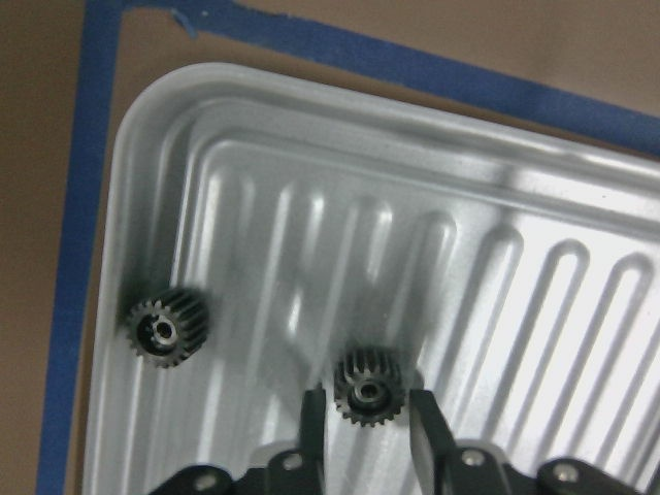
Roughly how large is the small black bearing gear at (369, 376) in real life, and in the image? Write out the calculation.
Physical size ≈ 2.3 cm
Endpoints: (369, 347), (369, 424)
Size in pixels = 424 - 347 = 77 px
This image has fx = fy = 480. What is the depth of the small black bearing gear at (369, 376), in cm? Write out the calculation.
Distance from the camera = focal length × physical size / size in pixels = 480 × 2.3 / 77 = 14.3 cm
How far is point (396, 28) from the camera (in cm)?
12.7
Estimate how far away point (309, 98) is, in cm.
12.2
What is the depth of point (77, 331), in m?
0.153
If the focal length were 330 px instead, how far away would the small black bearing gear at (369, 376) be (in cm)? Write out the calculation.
Distance from the camera = focal length × physical size / size in pixels = 330 × 2.3 / 77 = 9.9 cm
